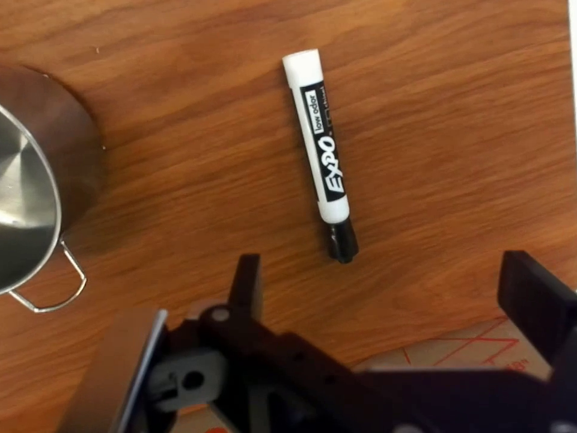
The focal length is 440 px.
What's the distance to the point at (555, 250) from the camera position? 27.7 cm
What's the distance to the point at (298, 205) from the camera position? 25.9 cm
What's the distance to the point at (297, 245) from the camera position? 26.8 cm
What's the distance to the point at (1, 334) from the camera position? 28.1 cm
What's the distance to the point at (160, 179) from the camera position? 25.0 cm
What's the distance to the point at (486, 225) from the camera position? 26.9 cm
